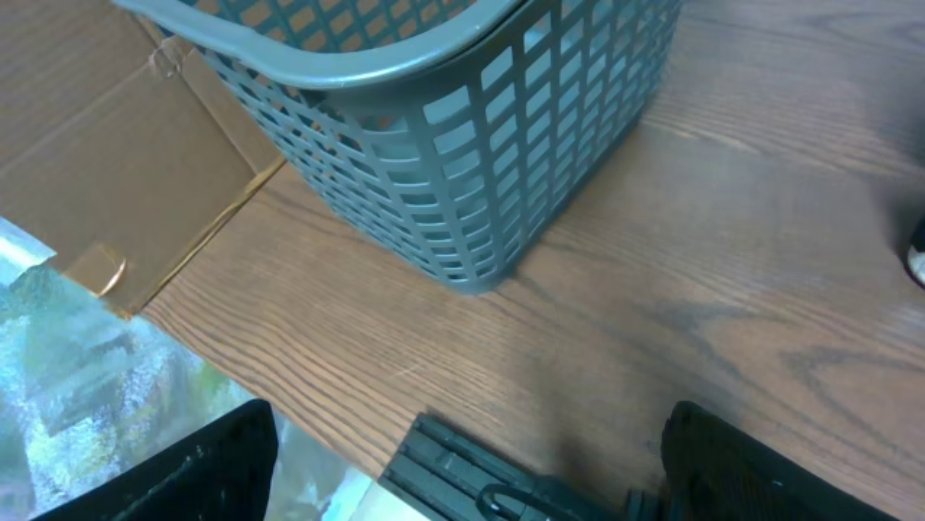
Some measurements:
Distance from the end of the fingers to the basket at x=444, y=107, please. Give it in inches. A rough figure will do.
7 in

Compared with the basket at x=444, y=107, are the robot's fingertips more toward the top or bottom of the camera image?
bottom

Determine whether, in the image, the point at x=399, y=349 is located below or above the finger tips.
above

